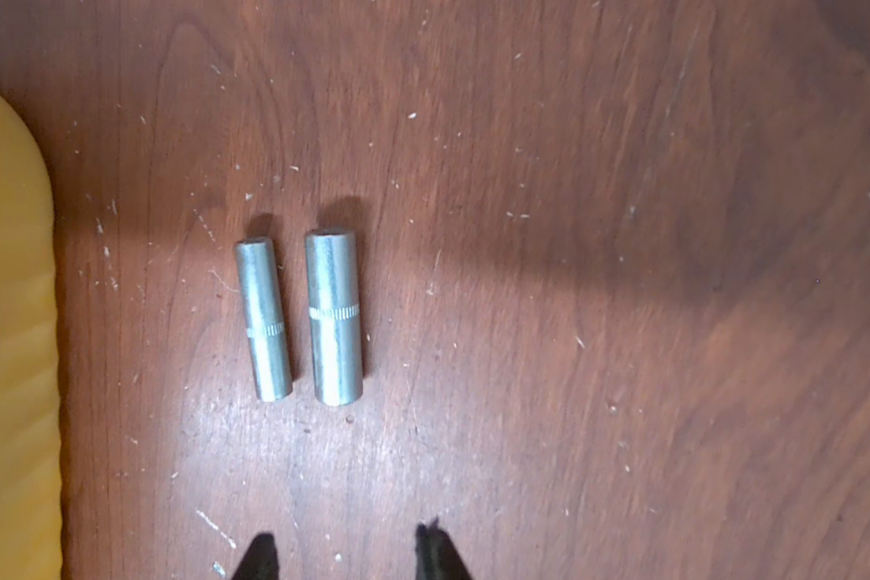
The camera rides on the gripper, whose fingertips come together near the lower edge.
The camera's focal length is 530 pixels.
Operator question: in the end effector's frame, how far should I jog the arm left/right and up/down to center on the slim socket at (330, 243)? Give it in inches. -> left: 0.4, then up: 1.1
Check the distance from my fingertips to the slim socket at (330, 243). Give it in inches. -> 3.0
